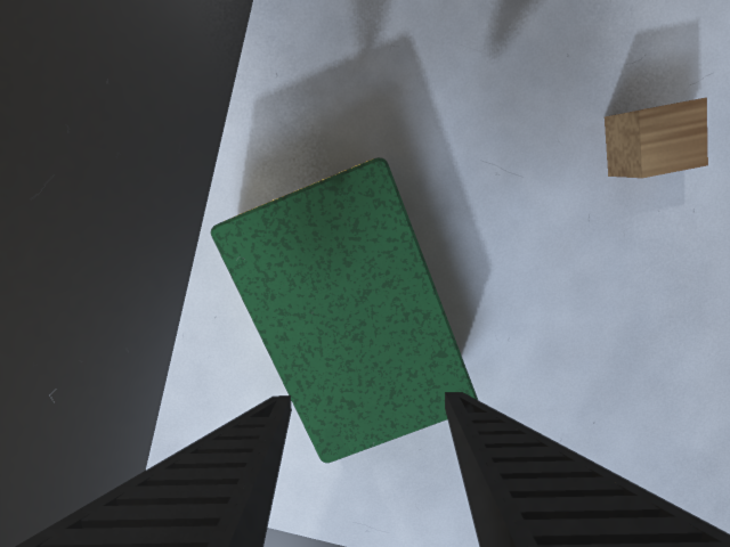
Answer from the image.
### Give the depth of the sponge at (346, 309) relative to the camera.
6.0 inches.

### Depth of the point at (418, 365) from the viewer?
6.2 inches.

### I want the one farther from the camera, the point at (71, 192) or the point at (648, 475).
The point at (648, 475).

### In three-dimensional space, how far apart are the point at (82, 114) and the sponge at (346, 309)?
4.7 inches.

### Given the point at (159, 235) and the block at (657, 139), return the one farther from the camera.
The point at (159, 235).

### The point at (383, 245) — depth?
5.8 inches.

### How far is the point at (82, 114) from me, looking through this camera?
6.7 inches.

